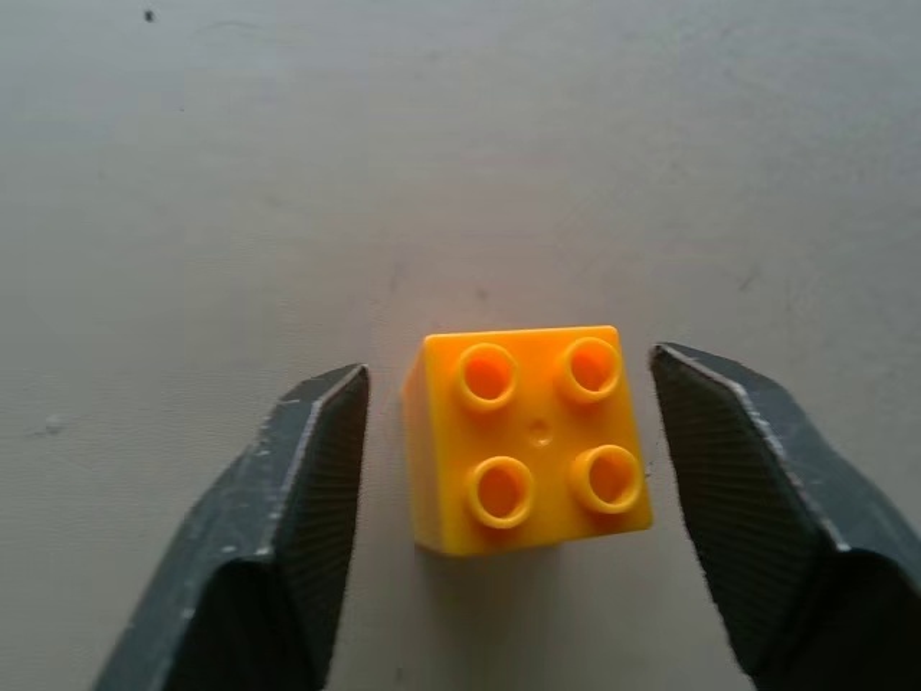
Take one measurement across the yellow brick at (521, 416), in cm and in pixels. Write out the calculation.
Physical size ≈ 3.4 cm
Endpoints: (512, 331), (536, 546)
Apparent size = √((536 - 512)² + (546 - 331)²) = 216 px
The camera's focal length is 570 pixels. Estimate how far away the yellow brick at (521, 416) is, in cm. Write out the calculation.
Depth = focal length × physical size / apparent size = 570 × 3.4 / 216 = 9.0 cm
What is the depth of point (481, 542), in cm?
8.6
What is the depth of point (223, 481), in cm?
6.6
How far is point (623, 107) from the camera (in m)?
0.155
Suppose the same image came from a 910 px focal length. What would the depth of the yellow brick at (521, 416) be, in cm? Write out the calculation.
Depth = focal length × physical size / apparent size = 910 × 3.4 / 216 = 14.3 cm
